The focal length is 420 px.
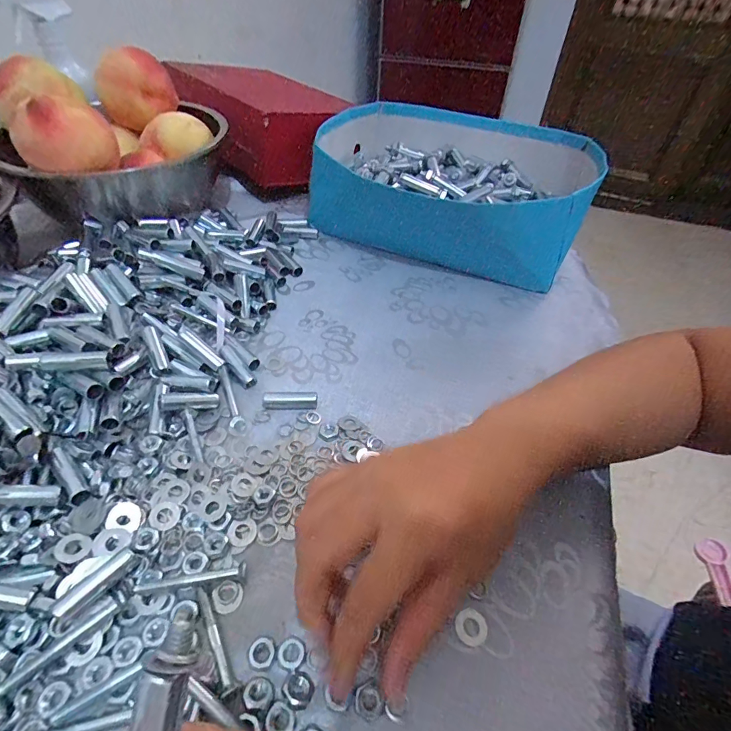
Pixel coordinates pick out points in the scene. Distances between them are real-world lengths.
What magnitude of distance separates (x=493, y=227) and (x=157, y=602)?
1.273 feet

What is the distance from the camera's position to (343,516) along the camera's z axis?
18.0 cm

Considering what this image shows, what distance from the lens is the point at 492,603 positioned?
0.734ft

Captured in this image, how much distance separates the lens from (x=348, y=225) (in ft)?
1.507

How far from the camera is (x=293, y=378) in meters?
0.328

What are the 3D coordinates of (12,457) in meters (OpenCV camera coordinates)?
(-0.205, 0.053, 0.241)

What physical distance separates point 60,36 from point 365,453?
1414 mm

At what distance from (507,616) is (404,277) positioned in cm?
30.9

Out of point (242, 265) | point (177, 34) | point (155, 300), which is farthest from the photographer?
point (177, 34)

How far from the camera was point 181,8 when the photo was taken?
3.077 ft

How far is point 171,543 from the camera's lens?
23.4 cm

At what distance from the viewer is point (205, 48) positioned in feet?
3.315

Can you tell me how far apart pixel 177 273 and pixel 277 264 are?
10.0cm

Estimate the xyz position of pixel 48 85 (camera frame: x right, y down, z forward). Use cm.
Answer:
(-30.8, -27.3, 40.4)

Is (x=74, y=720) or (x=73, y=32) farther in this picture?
(x=73, y=32)

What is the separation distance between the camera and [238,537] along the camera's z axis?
241 mm

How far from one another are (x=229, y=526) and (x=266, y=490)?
29 millimetres

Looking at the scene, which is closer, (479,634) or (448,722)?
(448,722)

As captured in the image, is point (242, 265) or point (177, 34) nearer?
point (242, 265)

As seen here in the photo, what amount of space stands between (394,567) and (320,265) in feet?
1.118

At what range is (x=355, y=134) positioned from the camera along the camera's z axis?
0.531 meters

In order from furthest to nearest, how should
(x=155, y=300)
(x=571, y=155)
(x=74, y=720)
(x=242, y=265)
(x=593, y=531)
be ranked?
1. (x=571, y=155)
2. (x=242, y=265)
3. (x=155, y=300)
4. (x=593, y=531)
5. (x=74, y=720)

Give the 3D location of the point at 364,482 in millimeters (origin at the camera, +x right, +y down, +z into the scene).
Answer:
(0, 53, 187)
